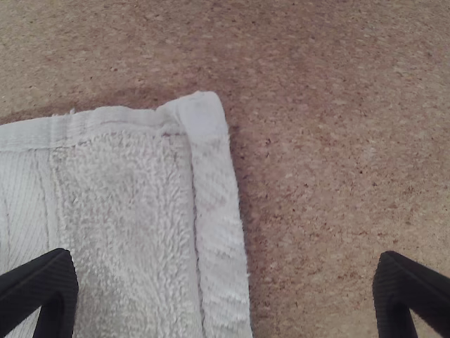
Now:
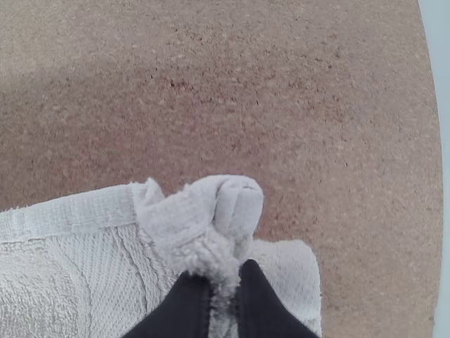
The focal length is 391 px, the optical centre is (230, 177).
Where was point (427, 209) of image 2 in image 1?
out of view
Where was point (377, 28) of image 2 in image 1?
out of view
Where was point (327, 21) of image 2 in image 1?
[402, 163]
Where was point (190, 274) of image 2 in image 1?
on the gripper
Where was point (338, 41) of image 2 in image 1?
[412, 196]
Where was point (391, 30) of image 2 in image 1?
out of view
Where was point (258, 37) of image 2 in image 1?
[302, 208]
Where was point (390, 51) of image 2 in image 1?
out of view
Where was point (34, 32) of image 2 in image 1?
out of view
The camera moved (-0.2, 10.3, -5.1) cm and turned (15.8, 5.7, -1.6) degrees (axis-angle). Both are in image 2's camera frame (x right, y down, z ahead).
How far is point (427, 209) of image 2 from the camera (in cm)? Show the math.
In image 1: out of view, so can't triangulate
Estimated depth ~ 16.2 cm
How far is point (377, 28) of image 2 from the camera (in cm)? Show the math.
In image 1: out of view, so can't triangulate
Estimated depth ~ 16.9 cm
